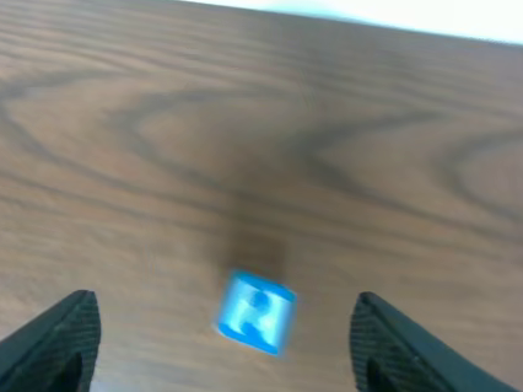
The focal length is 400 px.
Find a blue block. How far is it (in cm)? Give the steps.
Pixel: (258, 307)
Opposite edges: (246, 343), (267, 280)
Size in pixels = √((267 - 246)² + (343 - 280)²) = 66 px
Physical size ≈ 3.0 cm
Depth = focal length × physical size / size in pixels = 400 × 3.0 / 66 = 18.2 cm
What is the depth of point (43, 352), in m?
0.068
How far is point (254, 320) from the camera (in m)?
0.183
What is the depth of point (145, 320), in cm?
21.0
